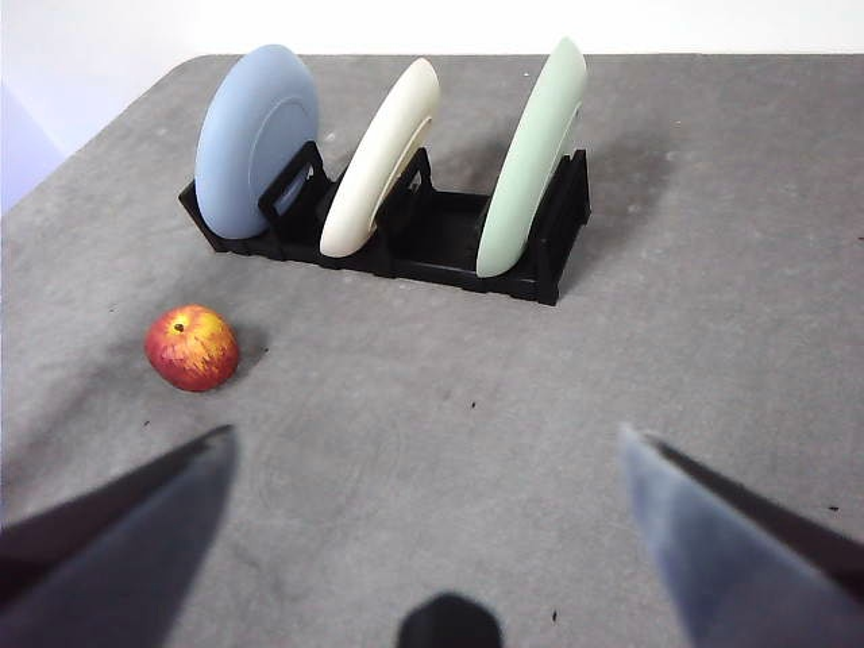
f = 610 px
1. Exceeds 180 millimetres in width: the red apple at pixel (193, 346)? True or false?
False.
2. How big is the yellow plate at pixel (381, 158) along its longest side? Tell me briefly.
Somewhere around 177 millimetres.
3. Find the depth of the black plate rack at pixel (446, 230). Tell me briefly.
612 millimetres from the camera.
